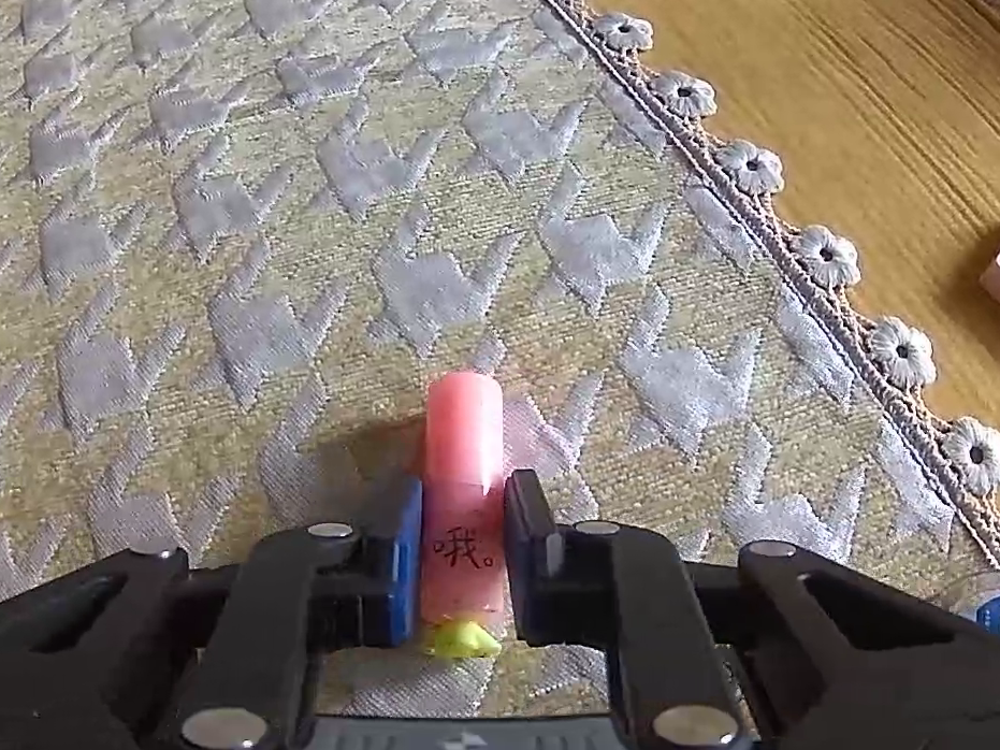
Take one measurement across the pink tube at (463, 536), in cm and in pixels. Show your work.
Real span ≈ 5.5 cm
Edge pixels: (463, 657), (465, 371)
Apparent span = √((465 - 463)² + (657 - 371)²) = 286 px
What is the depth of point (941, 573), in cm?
15.5
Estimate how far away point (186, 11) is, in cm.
27.2
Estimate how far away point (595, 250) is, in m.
0.207
